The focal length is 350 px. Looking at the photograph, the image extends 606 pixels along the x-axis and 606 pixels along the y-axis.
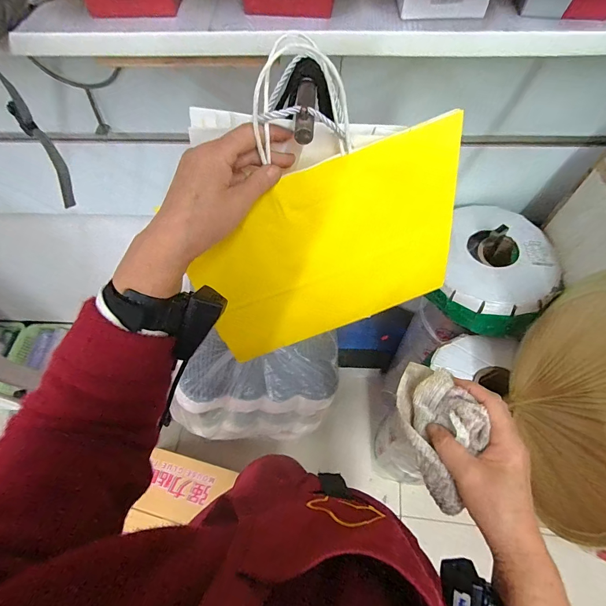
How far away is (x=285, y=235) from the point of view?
14.97 inches

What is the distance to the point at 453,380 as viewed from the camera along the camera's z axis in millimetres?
345

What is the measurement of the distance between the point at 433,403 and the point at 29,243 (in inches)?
67.38

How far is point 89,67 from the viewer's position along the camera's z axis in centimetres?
54.1

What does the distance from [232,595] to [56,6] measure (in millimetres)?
544

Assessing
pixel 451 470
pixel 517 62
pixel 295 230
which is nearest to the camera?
pixel 451 470

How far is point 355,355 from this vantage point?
1.22m

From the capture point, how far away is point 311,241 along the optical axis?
1.288 ft

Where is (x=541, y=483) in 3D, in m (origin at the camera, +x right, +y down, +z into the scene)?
(0.356, 0.268, 0.525)

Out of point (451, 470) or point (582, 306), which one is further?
point (582, 306)

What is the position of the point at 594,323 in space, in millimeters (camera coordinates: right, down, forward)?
(401, 28, 483)

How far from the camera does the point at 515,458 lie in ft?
0.98

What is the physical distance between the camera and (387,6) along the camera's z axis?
1.107 feet

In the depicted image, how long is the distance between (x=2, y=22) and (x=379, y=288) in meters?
0.47

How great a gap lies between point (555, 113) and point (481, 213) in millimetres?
199

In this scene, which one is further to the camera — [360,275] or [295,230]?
[360,275]

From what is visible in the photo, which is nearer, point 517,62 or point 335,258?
point 335,258

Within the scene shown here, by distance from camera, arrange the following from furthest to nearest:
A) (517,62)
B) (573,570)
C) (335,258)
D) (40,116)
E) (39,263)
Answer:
(39,263)
(573,570)
(40,116)
(517,62)
(335,258)

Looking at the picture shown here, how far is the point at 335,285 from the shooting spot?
0.45 m

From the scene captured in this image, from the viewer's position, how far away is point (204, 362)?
85.5cm

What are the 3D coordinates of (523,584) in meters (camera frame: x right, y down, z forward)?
(0.171, 0.218, 0.273)

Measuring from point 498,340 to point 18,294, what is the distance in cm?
179.2

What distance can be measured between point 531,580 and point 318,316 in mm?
329
